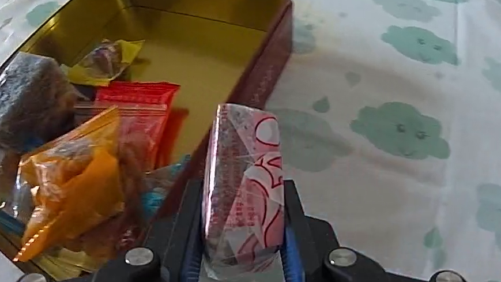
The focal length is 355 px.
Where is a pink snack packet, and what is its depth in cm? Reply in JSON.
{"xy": [245, 184], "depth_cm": 10.0}
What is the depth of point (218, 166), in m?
0.10
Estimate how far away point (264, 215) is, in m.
0.10
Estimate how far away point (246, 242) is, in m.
0.09
